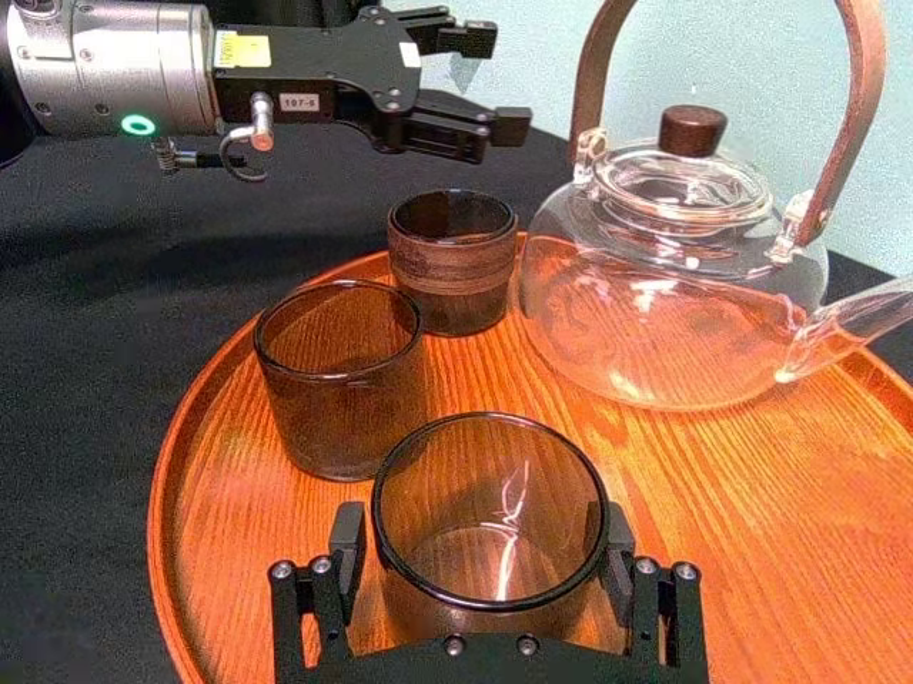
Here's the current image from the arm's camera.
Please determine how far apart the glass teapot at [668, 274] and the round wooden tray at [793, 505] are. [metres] About 0.105 meters.
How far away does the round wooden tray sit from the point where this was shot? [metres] About 0.222 meters.
